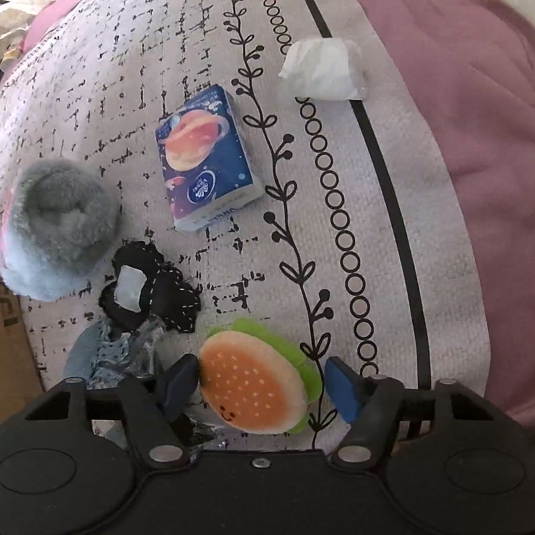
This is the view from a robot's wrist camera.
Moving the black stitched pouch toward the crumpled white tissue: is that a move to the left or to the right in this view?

Right.

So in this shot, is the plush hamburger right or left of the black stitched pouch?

Right.

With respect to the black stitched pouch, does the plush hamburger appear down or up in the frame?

Down.

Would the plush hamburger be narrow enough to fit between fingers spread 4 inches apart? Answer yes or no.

Yes.

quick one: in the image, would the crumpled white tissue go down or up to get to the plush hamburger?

Down.

